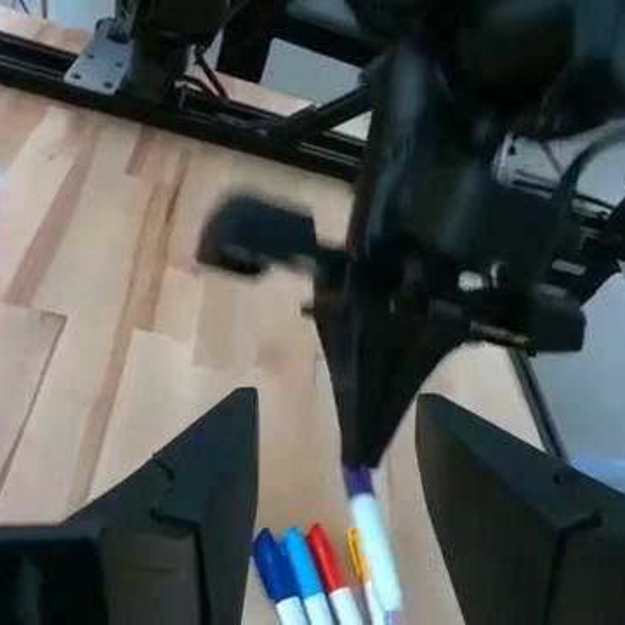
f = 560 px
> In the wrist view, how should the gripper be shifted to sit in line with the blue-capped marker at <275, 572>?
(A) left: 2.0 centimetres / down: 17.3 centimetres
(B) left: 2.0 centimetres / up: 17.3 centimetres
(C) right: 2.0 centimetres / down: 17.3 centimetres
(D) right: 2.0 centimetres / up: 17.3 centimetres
A
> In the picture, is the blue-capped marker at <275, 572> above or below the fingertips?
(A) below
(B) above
A
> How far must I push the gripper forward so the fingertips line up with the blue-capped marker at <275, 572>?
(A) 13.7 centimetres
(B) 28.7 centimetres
A
